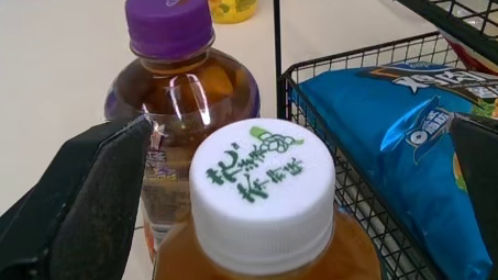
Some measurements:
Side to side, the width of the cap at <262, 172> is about 3 cm.
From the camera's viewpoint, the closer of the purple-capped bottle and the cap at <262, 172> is the cap.
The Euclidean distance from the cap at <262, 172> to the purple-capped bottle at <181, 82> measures 8 cm.
